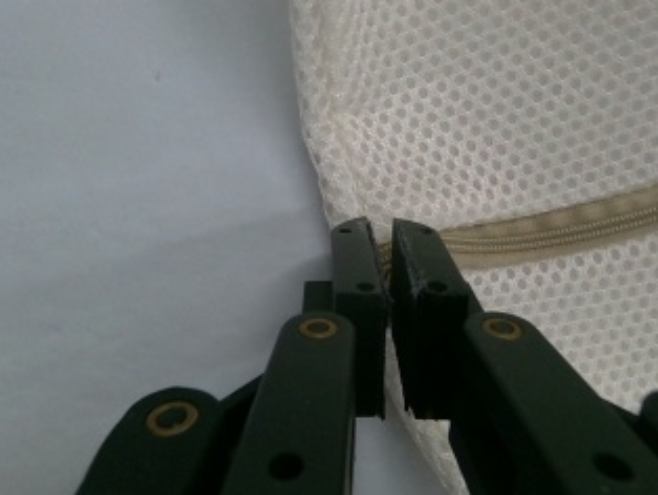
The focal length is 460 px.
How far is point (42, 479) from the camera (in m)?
0.109
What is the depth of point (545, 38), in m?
0.146
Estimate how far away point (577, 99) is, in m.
0.151
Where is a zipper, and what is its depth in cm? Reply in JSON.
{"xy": [627, 210], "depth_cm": 15.8}
